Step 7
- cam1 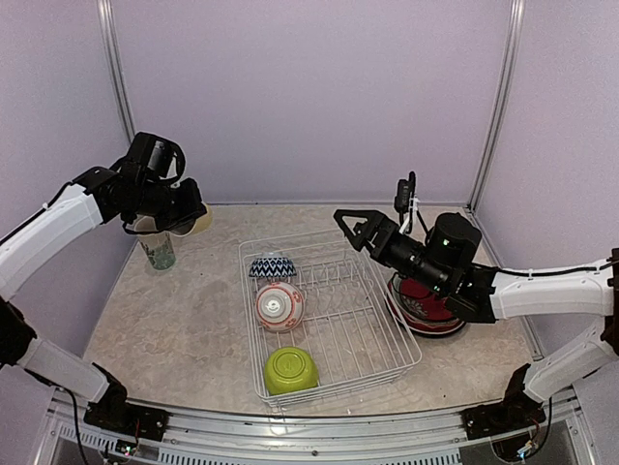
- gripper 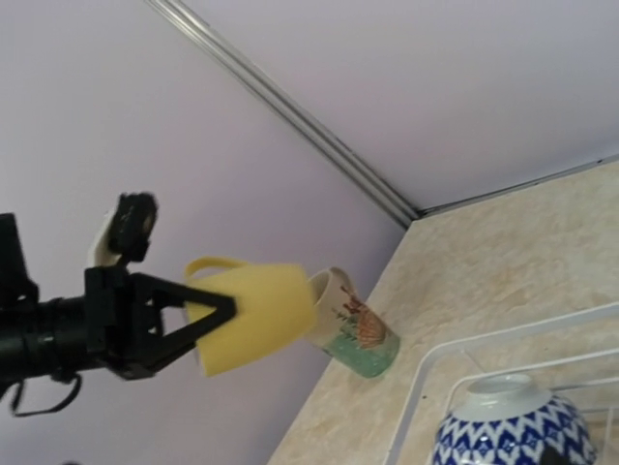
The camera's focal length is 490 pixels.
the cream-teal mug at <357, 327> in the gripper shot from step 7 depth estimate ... 61.6 centimetres
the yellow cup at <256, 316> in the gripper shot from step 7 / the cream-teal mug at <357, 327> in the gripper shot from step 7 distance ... 27.0 centimetres
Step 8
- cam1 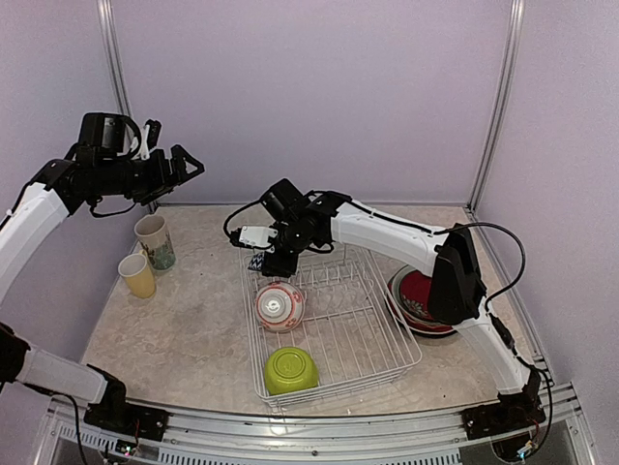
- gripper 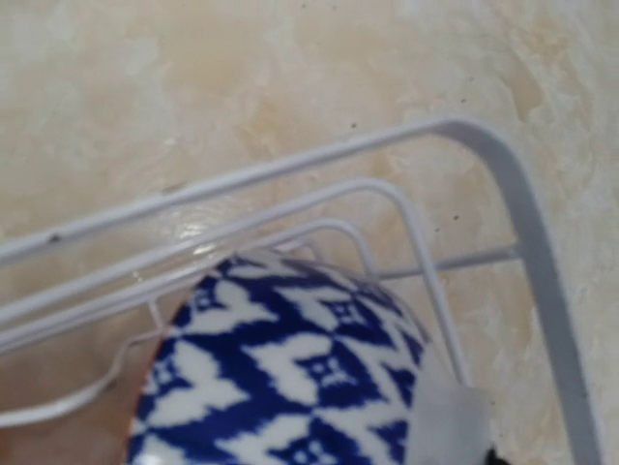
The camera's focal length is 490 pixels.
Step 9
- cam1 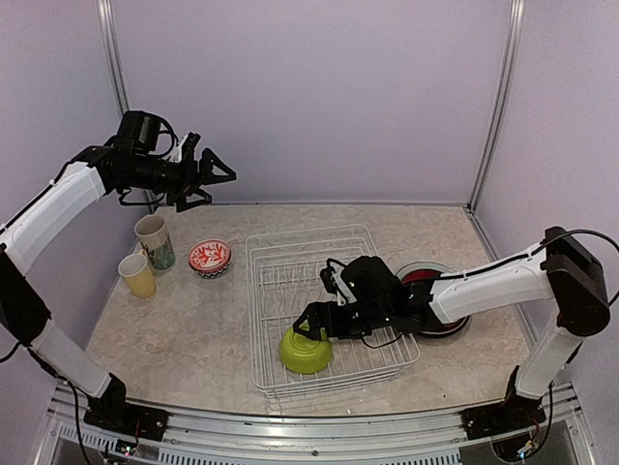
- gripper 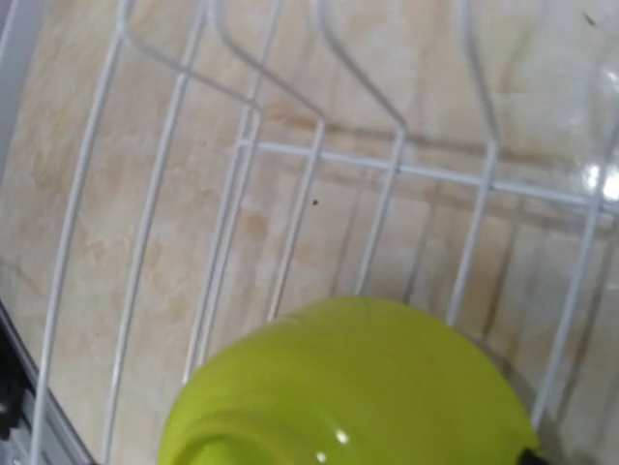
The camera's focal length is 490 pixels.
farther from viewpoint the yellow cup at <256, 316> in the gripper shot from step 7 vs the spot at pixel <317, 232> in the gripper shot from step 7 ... the spot at pixel <317, 232> in the gripper shot from step 7
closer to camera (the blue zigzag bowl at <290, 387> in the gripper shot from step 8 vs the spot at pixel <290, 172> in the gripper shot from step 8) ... the blue zigzag bowl at <290, 387> in the gripper shot from step 8
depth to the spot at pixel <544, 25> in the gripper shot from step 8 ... 27.3 centimetres
